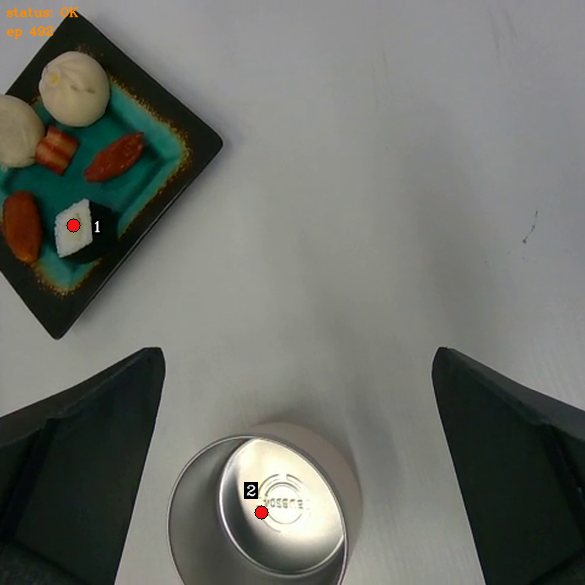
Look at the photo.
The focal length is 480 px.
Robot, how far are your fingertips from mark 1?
Distance is 29.3 cm.

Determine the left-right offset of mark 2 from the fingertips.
2.7 cm left, approximately.

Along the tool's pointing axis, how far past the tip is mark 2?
About 2.1 cm along the axis.

